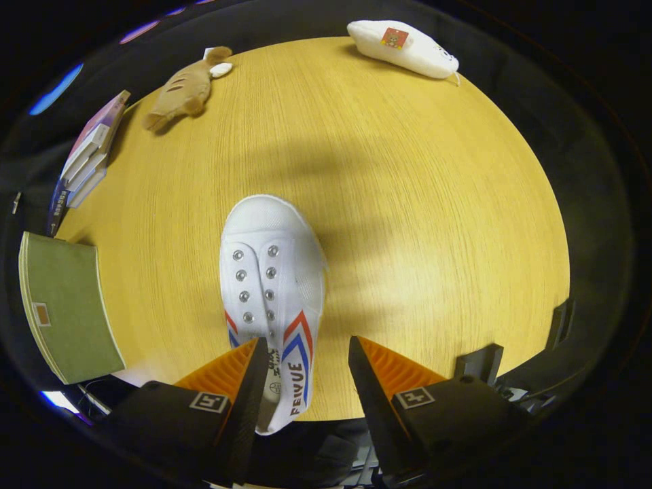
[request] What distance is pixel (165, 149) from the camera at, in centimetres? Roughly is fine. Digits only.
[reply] 26
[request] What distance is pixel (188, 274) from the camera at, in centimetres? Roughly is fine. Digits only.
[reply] 22
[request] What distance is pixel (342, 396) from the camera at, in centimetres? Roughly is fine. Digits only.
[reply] 18
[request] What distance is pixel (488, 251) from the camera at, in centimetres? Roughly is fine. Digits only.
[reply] 19
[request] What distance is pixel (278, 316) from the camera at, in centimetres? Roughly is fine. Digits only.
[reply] 16
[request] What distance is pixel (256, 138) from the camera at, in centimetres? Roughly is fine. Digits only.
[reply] 23
